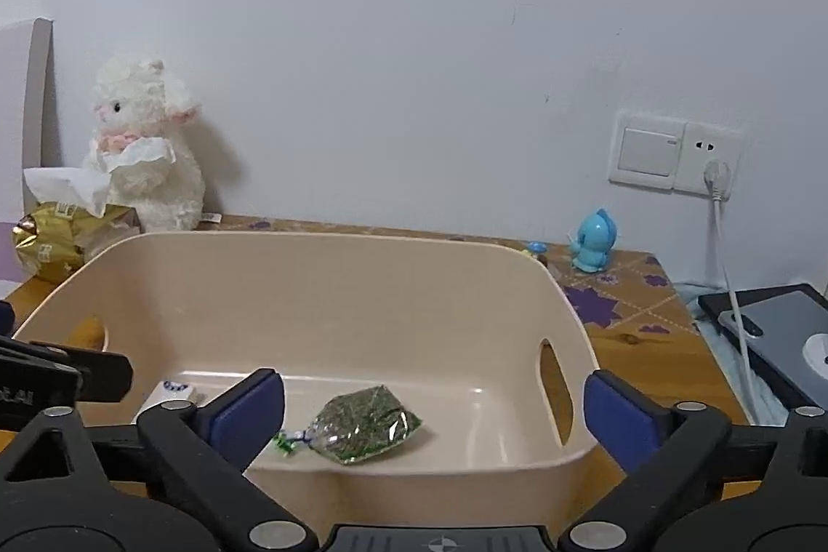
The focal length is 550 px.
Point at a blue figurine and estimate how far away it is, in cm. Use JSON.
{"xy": [592, 244], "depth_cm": 59.1}
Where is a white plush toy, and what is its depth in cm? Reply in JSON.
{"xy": [144, 107], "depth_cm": 53.7}
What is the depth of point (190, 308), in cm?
36.9
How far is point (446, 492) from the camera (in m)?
0.19
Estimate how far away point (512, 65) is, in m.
0.60
